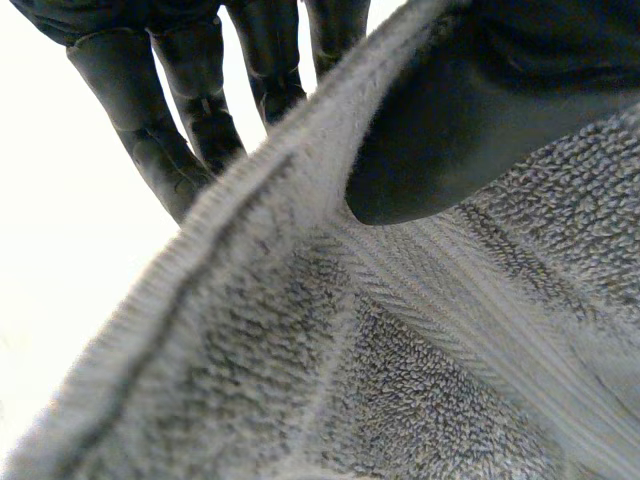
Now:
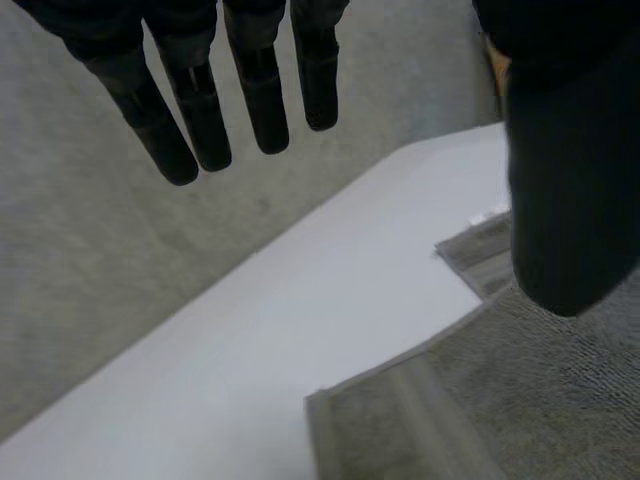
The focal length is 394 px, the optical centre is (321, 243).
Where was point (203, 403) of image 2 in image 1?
out of view
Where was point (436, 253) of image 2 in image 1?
out of view
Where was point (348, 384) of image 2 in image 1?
out of view
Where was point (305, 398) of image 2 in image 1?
out of view
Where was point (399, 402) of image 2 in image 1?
out of view
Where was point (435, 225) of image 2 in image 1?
out of view
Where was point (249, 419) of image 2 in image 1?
out of view
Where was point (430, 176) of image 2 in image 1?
out of view
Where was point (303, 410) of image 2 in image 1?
out of view
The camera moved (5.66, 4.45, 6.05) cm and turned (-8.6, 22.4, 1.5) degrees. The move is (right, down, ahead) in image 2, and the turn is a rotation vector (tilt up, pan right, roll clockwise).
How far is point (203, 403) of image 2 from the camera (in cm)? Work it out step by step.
In image 1: out of view, so can't triangulate
Estimated depth ≈ 38.0 cm
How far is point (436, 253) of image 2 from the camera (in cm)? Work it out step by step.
In image 1: out of view, so can't triangulate
Estimated depth ≈ 44.0 cm
